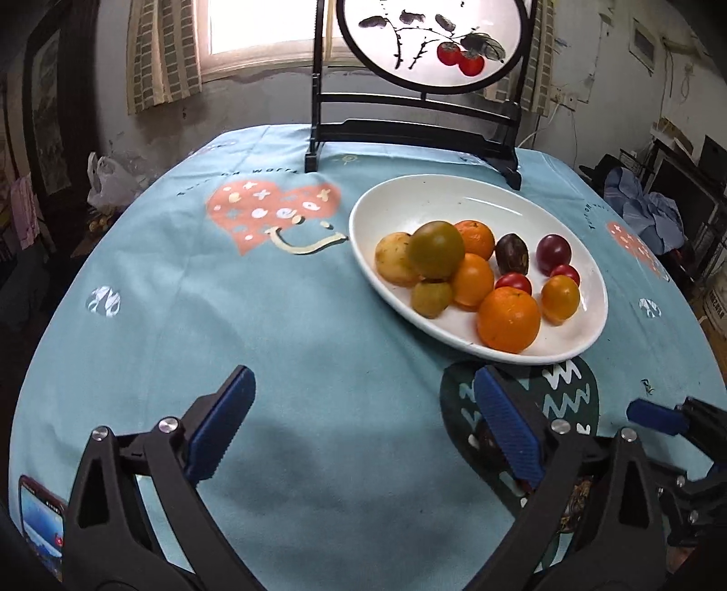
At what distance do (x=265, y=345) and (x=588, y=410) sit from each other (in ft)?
0.815

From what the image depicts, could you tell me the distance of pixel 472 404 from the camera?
0.521 ft

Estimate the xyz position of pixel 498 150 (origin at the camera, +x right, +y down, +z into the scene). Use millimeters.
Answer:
(250, -256, 429)

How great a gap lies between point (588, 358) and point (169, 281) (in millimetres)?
374

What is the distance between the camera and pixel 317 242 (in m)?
0.249

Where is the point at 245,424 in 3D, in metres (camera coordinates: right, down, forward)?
(-0.069, 0.080, 0.138)

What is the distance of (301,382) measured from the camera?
16.2 cm

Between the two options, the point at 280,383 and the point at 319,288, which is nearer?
the point at 280,383

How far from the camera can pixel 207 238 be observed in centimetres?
24.1

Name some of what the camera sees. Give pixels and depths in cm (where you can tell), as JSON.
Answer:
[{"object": "round painted screen", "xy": [432, 41]}, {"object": "phone", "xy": [41, 522]}, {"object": "white oval plate", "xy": [454, 186], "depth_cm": 31.7}]

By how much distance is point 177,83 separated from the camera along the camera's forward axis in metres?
0.631

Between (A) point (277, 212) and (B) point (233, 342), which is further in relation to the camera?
(A) point (277, 212)

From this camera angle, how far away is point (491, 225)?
297mm

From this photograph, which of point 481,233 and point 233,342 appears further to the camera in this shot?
point 481,233

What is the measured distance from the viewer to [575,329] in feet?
0.598

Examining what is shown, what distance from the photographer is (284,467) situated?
4.92 inches

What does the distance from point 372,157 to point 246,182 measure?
207mm

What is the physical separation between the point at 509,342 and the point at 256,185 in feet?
1.040
